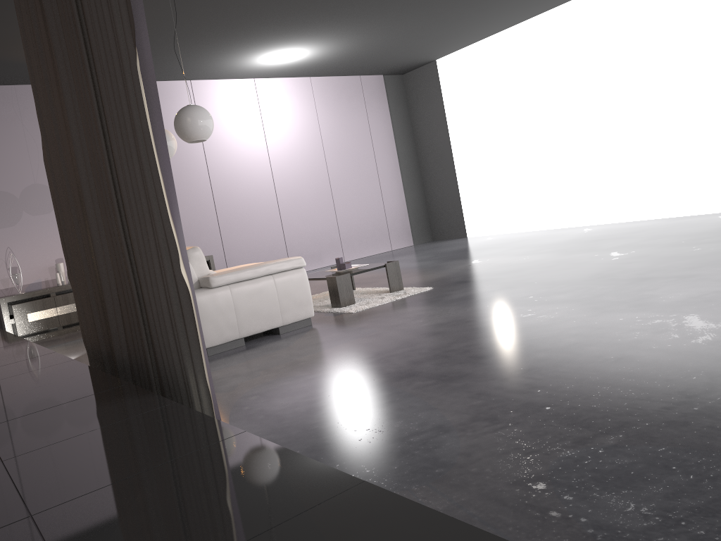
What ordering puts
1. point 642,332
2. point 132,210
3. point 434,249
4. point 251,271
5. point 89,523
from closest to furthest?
point 89,523, point 132,210, point 642,332, point 251,271, point 434,249

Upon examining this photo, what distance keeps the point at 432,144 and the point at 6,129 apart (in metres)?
6.43

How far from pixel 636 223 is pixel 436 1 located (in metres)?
3.65

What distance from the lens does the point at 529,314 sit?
3.72m

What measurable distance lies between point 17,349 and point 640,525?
401cm

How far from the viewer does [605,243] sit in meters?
6.39

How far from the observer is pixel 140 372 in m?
2.87

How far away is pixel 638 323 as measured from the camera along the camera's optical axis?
10.1 ft

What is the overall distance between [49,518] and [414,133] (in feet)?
33.7

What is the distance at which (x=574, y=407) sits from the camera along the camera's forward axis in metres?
2.14

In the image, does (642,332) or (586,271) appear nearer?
(642,332)

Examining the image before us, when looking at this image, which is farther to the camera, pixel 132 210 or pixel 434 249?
pixel 434 249

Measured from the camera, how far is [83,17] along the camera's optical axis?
105 inches

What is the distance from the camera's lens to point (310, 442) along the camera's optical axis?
227 cm

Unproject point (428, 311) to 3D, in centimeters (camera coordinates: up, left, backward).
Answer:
(-51, -48, -442)

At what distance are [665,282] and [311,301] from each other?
7.98 ft

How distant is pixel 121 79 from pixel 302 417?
1.51 meters

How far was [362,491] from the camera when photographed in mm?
1130

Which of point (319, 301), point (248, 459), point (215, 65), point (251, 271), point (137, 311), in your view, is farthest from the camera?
point (215, 65)

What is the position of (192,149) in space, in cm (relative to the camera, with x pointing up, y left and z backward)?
(125, 234, -868)

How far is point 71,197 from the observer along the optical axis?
10.9 ft

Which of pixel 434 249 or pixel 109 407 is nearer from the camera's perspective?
pixel 109 407

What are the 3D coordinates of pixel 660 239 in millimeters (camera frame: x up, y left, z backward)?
(5, -2857, -5947)
